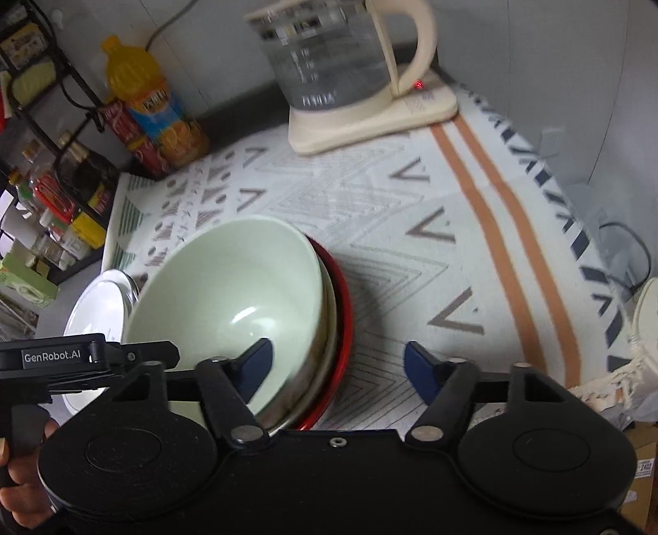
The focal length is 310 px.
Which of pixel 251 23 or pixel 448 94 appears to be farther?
pixel 448 94

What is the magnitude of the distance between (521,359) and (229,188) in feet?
1.283

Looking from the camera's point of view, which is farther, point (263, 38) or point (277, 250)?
point (263, 38)

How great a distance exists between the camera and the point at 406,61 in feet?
1.375

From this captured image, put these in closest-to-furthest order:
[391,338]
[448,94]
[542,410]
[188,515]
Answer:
[188,515] → [542,410] → [391,338] → [448,94]

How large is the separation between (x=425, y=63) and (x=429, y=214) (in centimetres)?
19.0

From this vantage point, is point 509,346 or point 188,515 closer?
point 188,515

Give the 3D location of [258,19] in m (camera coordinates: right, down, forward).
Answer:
(-0.083, -0.265, 0.233)

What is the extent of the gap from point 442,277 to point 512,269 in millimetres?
62

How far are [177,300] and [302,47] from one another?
269 millimetres

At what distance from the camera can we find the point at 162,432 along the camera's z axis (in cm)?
5.0

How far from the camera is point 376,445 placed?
5.5 centimetres

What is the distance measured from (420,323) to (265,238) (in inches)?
5.26

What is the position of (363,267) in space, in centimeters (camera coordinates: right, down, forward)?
(2.3, -0.4, 27.0)

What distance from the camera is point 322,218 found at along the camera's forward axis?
31.1cm

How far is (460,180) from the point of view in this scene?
0.286 m

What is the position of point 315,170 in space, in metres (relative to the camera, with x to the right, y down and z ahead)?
(-0.027, -0.121, 0.353)

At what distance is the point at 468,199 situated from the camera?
0.886 feet

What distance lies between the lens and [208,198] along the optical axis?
39.8 cm

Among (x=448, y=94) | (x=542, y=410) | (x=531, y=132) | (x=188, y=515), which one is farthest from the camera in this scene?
(x=531, y=132)

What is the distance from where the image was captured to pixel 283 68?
0.286 metres

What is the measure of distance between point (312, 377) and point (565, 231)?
25.0 centimetres

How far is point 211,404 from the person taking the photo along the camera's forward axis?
2.58 inches
